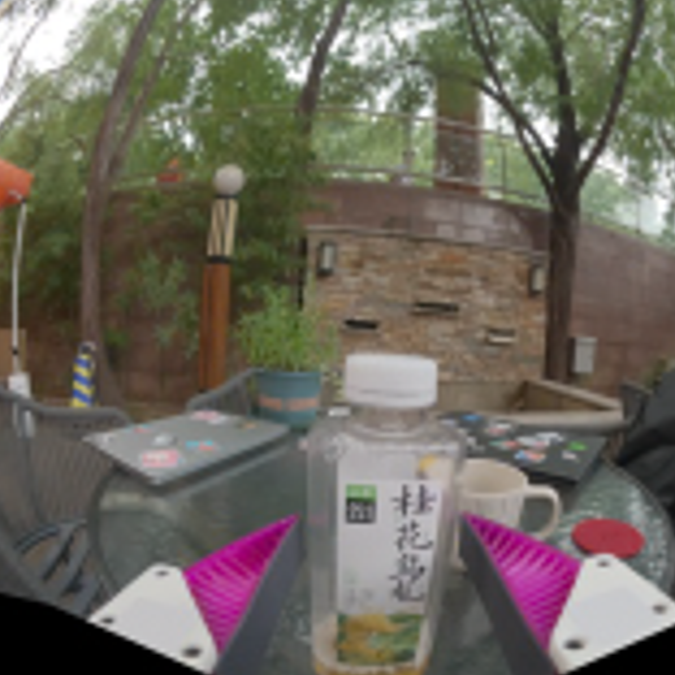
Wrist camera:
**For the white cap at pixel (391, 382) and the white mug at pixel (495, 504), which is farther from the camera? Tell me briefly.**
It would be the white mug.

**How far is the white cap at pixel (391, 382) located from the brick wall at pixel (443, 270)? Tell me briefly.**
The distance is about 3.57 metres.

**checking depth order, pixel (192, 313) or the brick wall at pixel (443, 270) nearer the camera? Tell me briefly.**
I'd say pixel (192, 313).

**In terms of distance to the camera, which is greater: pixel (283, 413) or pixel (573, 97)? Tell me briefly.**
My answer is pixel (573, 97).

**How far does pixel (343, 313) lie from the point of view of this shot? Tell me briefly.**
Its depth is about 3.48 metres.

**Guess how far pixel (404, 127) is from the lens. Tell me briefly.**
3.39 metres.

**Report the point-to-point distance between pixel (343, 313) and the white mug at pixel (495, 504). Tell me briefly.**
Somewhere around 3.24 metres.

